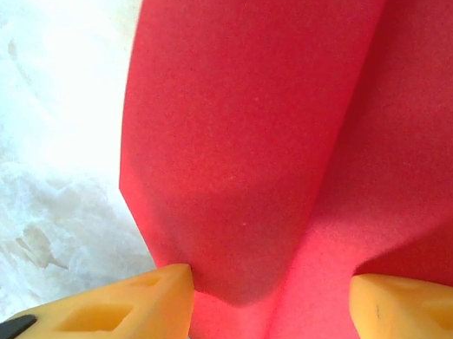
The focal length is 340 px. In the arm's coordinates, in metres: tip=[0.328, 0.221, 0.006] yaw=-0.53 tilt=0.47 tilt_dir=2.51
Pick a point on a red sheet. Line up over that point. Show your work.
Red sheet: pixel (340, 112)
Going straight down, the gripper lands at: (280, 279)
Error right in the picture: about 0.013 m
Error up in the picture: about 0.049 m
Picture right, in the arm's axes = (cos(yaw), sin(yaw)) = (cos(-0.53), sin(-0.53)) = (0.863, -0.506)
Picture up, in the arm's axes = (-sin(yaw), cos(yaw)) = (0.506, 0.863)
Move = error right * picture right + error up * picture up = 0.013 * (0.863, -0.506) + 0.049 * (0.506, 0.863) = (0.036, 0.036) m
New position = tip + move = (0.328, 0.221) + (0.036, 0.036) = (0.364, 0.257) m
Length of the move = sqrt(0.036^2 + 0.036^2) = 0.051 m
Lined up before moving (within 0.02 m)? 0.051 >= 0.02, so no
